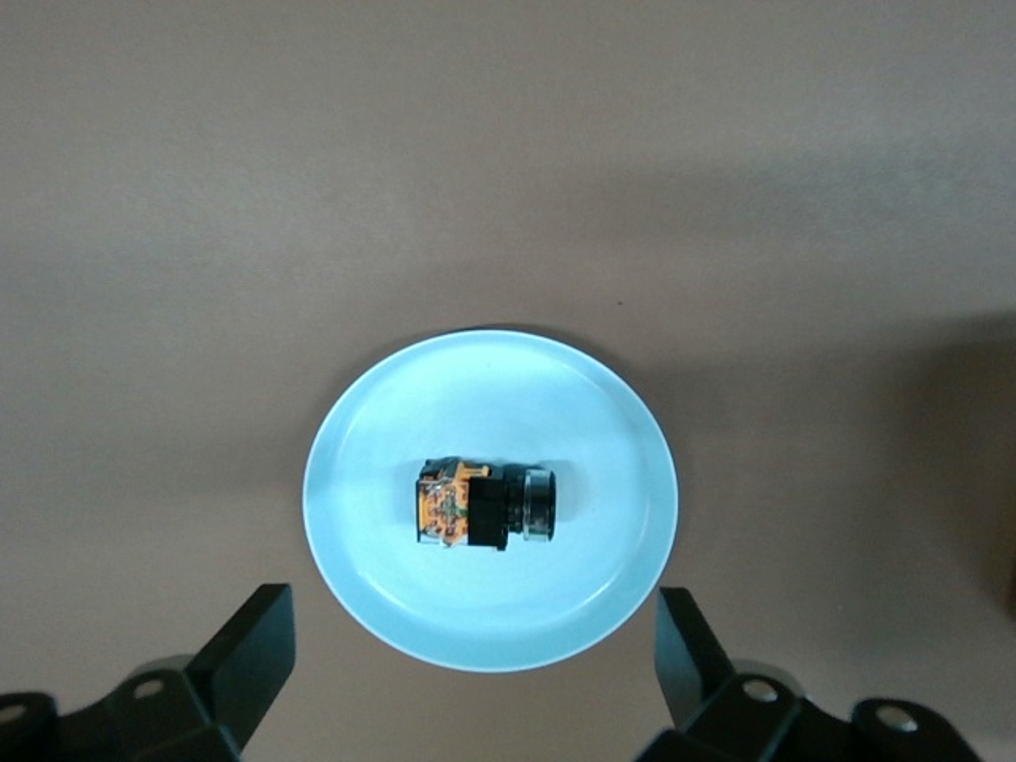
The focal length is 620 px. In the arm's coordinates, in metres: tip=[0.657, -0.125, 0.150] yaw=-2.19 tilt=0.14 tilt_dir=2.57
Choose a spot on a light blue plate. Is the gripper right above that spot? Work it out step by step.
Light blue plate: at (481, 396)
Spot straight below the gripper: (490, 440)
Gap right in the image ≈ -0.004 m
Gap up in the image ≈ 0.024 m
Image right, in the arm's axes = (cos(yaw), sin(yaw)) = (cos(-2.19), sin(-2.19)) = (-0.580, -0.814)
Image up, in the arm's axes = (-sin(yaw), cos(yaw)) = (0.814, -0.580)
Move = gap right × image right + gap up × image up = -0.004 × (-0.580, -0.814) + 0.024 × (0.814, -0.580) = (0.022, -0.011) m
Goal = tip + move = (0.657, -0.125) + (0.022, -0.011) = (0.679, -0.136) m
Length of the move = √(0.022² + (-0.011)²) = 0.025 m
Lined up (within 0.02 m)? 0.025 ≥ 0.02, so no
